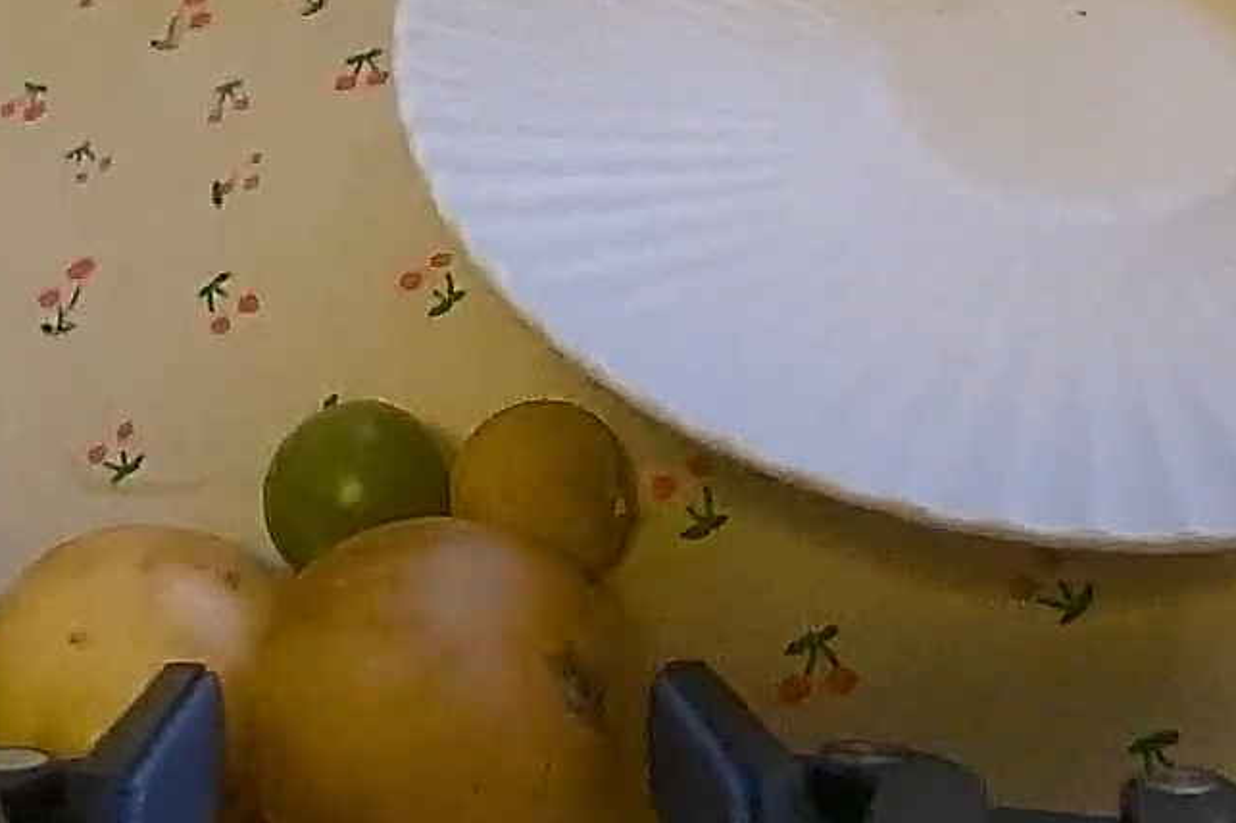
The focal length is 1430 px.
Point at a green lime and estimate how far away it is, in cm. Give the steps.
Position in the image: (360, 466)
Endpoints: (264, 504), (437, 440)
Size in pixels = √((437 - 264)² + (504 - 440)²) = 184 px
Actual size ≈ 2.7 cm
Distance = focal length × actual size / size in pixels = 1430 × 2.7 / 184 = 21.0 cm
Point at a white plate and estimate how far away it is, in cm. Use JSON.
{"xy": [1096, 75], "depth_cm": 22.0}
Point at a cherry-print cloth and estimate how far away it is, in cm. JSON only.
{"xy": [8, 258], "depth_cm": 28.5}
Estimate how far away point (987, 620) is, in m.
0.180
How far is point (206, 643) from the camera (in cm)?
17.5
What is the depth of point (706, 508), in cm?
20.4
